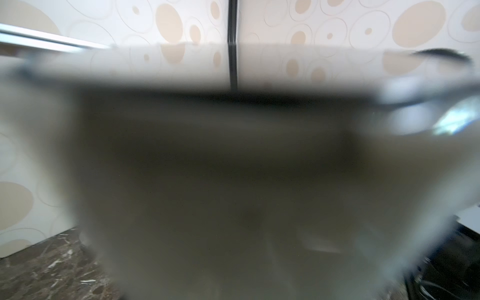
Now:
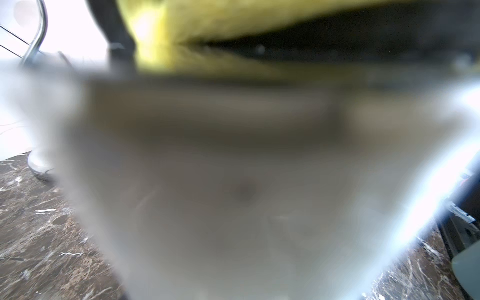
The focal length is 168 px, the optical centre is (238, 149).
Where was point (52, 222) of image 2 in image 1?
[93, 292]
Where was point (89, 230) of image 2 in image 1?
out of view
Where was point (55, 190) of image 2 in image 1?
[95, 263]
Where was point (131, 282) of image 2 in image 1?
out of view
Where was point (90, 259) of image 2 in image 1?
out of view
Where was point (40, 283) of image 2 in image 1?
out of view
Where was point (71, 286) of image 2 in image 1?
out of view
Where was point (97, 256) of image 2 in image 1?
out of view
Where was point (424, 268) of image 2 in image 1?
out of view
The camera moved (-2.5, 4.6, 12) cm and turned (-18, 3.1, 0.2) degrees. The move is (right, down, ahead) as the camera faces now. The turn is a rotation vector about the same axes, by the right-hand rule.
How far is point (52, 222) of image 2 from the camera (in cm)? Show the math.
In image 1: (93, 292)
Lens distortion: small, but non-square pixels can throw off triangulation
Depth: about 23.4 cm
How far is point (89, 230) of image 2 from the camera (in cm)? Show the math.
In image 1: out of view, so can't triangulate
Depth: about 23.0 cm
